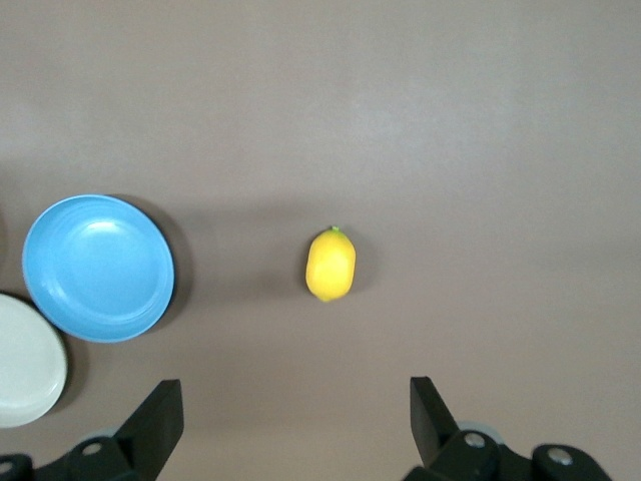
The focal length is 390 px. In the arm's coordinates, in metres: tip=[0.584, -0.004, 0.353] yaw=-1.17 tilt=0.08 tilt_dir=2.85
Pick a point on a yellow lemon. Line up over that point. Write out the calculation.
Yellow lemon: at (331, 265)
Where the gripper would land: (323, 249)
Gap right in the image ≈ 0.009 m
Gap up in the image ≈ -0.018 m
Image right, in the arm's axes = (cos(yaw), sin(yaw)) = (cos(-1.17), sin(-1.17)) = (0.390, -0.921)
Image up, in the arm's axes = (-sin(yaw), cos(yaw)) = (0.921, 0.390)
Move = gap right * image right + gap up * image up = 0.009 * (0.390, -0.921) + (-0.018) * (0.921, 0.390) = (-0.013, -0.015) m
Target = tip + move = (0.584, -0.004) + (-0.013, -0.015) = (0.571, -0.019) m
Distance to move = sqrt((-0.013)^2 + (-0.015)^2) = 0.01985 m
Lined up before moving (within 0.02 m)? 0.01985 < 0.02, so yes
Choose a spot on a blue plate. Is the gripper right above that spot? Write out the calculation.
Blue plate: at (99, 269)
Where the gripper would land: (323, 249)
Gap right in the image ≈ -0.299 m
Gap up in the image ≈ -0.034 m
Image right, in the arm's axes = (cos(yaw), sin(yaw)) = (cos(-1.17), sin(-1.17)) = (0.390, -0.921)
Image up, in the arm's axes = (-sin(yaw), cos(yaw)) = (0.921, 0.390)
Move = gap right * image right + gap up * image up = -0.299 * (0.390, -0.921) + (-0.034) * (0.921, 0.390) = (-0.148, 0.262) m
Target = tip + move = (0.584, -0.004) + (-0.148, 0.262) = (0.436, 0.258) m
Distance to move = sqrt((-0.148)^2 + 0.262^2) = 0.301 m
Lined up (within 0.02 m)? 0.301 >= 0.02, so no
